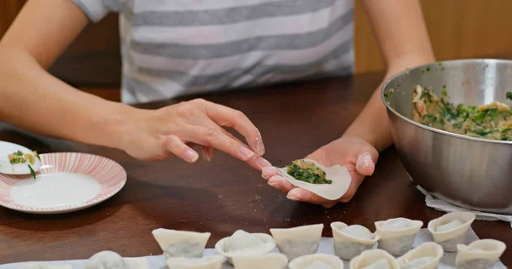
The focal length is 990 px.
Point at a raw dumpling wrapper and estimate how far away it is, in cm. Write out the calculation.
Pixel: (323, 188)
Edge pixels: (277, 172), (349, 184)
Size in pixels = √((349 − 277)² + (184 − 172)²) = 73 px
Actual size ≈ 8.3 cm
Distance from the camera = focal length × actual size / size in pixels = 990 × 8.3 / 73 = 112.6 cm
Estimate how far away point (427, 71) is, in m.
1.284
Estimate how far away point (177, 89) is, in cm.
151.6
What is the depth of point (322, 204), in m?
1.136
